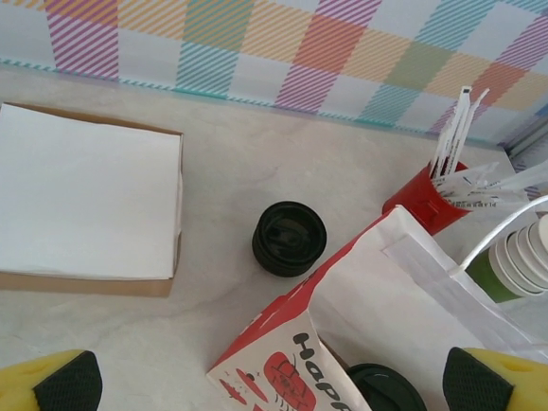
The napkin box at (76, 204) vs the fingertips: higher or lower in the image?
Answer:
Higher
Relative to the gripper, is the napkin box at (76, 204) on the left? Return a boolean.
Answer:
True
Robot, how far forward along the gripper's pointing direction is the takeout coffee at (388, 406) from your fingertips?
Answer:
Approximately 14.9 centimetres
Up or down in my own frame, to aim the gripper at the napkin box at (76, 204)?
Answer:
Down
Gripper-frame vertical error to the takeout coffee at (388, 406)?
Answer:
Down: 20.3 centimetres
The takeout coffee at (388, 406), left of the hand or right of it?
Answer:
Right
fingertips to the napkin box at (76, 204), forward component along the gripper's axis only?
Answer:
Approximately 30.1 centimetres
